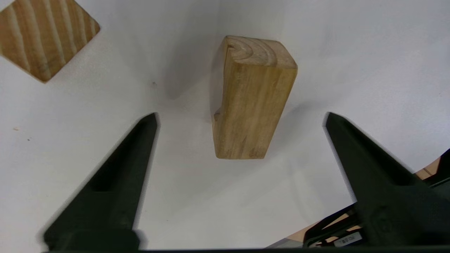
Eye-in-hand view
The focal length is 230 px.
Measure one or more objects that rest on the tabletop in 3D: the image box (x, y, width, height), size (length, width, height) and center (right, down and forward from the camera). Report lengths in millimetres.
wooden block: [213, 36, 84, 123], [59, 30, 30], [11, -14, 122] mm

